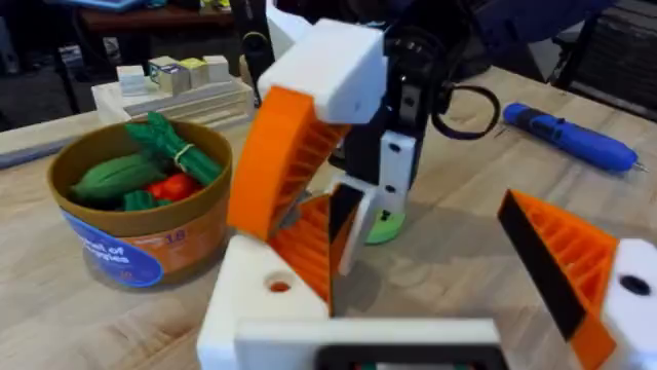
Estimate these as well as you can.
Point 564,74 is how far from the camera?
1633 mm

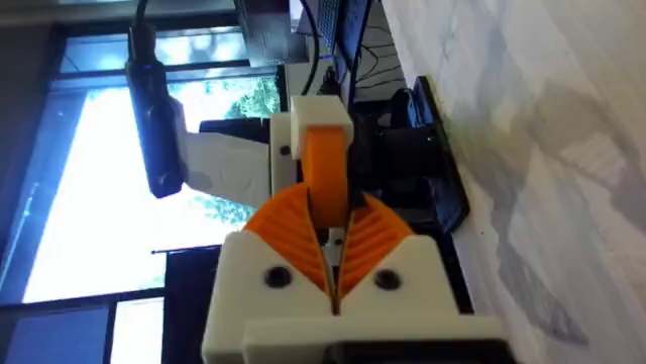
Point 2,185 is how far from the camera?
2266 mm

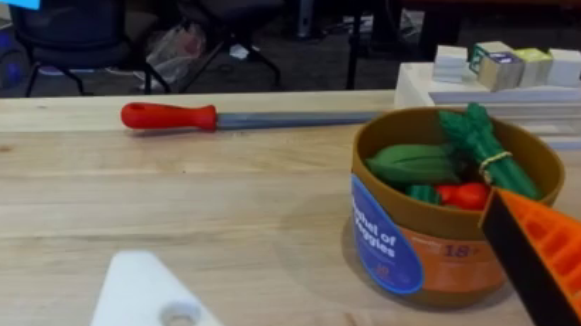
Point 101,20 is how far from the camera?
1810 mm

